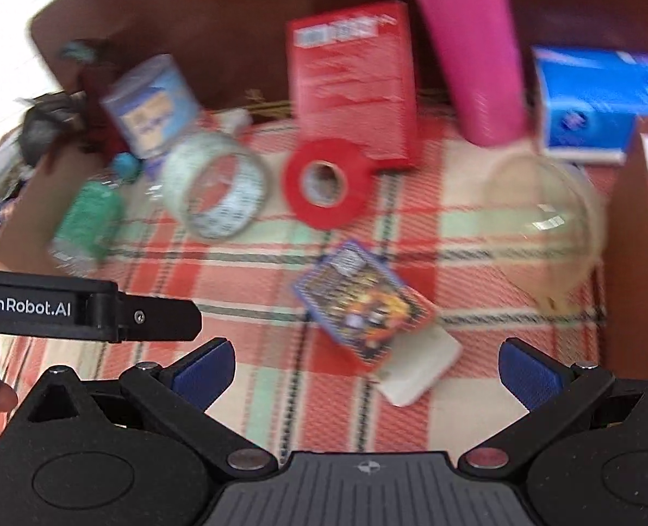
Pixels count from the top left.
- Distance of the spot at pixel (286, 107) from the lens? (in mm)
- 425 mm
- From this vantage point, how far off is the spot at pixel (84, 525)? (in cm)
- 3.9 cm
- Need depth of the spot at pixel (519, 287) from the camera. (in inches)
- 9.8 in
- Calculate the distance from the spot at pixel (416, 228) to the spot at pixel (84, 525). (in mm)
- 288 mm
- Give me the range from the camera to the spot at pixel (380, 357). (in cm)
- 24.6 cm
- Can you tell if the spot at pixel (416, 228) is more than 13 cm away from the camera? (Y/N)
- Y
